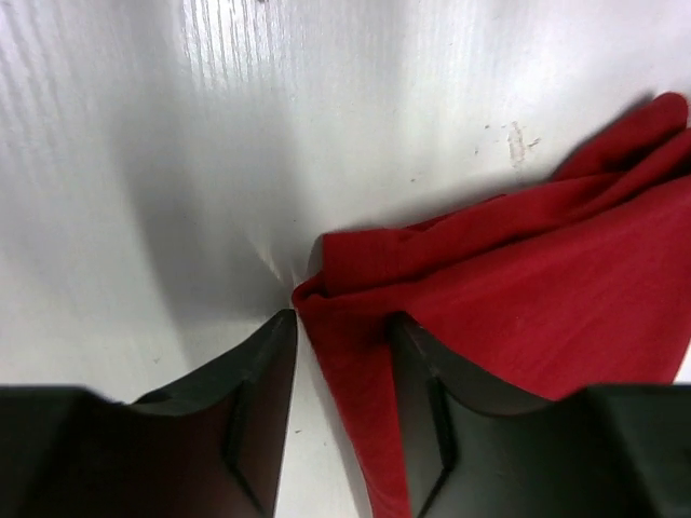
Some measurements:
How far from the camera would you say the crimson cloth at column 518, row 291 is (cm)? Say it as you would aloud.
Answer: Seventeen centimetres.
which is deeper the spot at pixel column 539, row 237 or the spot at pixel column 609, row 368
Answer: The spot at pixel column 609, row 368.
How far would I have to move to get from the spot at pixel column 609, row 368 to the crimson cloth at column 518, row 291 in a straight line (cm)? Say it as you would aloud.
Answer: Eleven centimetres.
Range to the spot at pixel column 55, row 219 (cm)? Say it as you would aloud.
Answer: Eleven centimetres.
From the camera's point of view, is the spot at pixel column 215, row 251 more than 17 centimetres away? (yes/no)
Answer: No.
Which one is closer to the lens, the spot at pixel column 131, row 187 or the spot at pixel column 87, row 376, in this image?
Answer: The spot at pixel column 131, row 187.
